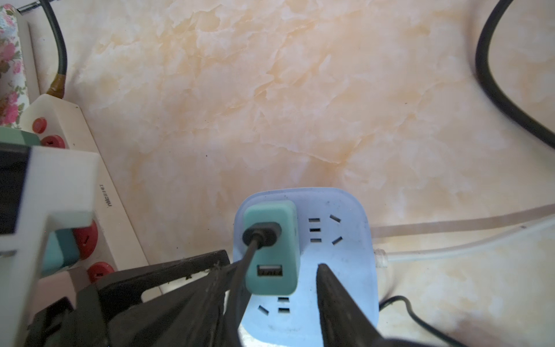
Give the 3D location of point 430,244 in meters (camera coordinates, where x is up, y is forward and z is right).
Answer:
(-0.055, 0.149, 0.122)

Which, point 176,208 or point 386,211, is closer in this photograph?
point 386,211

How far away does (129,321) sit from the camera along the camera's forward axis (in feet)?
0.261

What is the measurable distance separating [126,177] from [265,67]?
0.602 ft

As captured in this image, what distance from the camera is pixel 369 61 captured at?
177 millimetres

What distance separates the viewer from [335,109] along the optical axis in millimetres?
178

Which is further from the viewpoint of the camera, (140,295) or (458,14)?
(458,14)

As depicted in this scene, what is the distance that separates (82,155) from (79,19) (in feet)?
0.995

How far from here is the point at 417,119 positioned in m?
0.163

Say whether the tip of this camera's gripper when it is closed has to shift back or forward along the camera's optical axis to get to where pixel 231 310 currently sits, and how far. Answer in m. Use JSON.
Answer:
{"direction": "back", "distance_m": 0.024}

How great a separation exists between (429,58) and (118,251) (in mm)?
315

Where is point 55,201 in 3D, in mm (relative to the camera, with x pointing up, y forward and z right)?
(-12, 74, -82)

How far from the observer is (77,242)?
0.171 meters

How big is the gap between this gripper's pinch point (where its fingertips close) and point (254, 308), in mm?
61

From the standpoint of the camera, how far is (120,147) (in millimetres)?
217

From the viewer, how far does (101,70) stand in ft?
0.780

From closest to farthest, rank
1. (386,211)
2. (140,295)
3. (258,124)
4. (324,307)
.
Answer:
(324,307) < (140,295) < (386,211) < (258,124)

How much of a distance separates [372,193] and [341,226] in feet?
0.160

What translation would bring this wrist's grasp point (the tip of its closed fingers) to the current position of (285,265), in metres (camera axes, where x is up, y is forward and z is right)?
(0.006, 0.000, 0.007)

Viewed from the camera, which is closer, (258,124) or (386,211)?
(386,211)

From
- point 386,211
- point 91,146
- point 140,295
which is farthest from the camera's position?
point 91,146

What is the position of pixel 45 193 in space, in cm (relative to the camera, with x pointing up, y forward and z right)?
(-1.0, 7.3, -8.4)

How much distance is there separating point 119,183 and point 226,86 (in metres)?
0.151

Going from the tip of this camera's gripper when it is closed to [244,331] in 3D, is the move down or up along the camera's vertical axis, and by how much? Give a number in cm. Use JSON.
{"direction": "down", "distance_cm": 7.9}

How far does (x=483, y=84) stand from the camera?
6.06 inches

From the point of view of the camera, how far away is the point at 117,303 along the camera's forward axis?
115mm

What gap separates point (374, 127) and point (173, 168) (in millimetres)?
196
